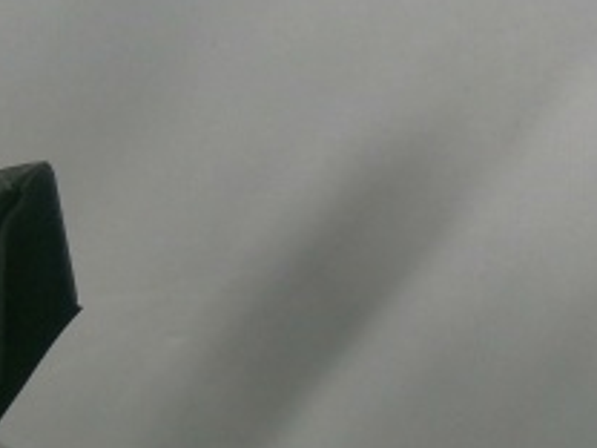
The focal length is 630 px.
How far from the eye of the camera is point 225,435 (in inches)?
6.84

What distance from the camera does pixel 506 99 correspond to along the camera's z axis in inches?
6.04

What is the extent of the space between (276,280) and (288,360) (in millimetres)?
23

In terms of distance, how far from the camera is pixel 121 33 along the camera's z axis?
15.5 cm

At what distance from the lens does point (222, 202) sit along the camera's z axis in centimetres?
16.2

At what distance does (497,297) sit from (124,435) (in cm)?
10.9

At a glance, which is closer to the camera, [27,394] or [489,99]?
[489,99]

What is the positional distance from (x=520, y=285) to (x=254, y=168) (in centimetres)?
7.7

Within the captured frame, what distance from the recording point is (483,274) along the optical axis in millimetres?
162

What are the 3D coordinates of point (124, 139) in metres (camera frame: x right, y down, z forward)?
(-0.043, -0.021, 0.160)

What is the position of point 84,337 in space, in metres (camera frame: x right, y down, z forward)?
(-0.056, 0.030, 0.170)

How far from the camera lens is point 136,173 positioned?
16.1cm

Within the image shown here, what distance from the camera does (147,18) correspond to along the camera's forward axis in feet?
0.51

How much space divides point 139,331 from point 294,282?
0.142ft

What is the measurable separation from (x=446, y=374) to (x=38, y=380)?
0.11 m

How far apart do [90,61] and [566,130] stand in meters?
0.12

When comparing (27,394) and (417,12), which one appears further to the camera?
(27,394)

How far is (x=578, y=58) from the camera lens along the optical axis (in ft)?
0.49

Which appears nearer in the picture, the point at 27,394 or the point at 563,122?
the point at 563,122

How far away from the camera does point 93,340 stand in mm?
170

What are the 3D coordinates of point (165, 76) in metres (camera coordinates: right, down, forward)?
(-0.032, -0.036, 0.157)
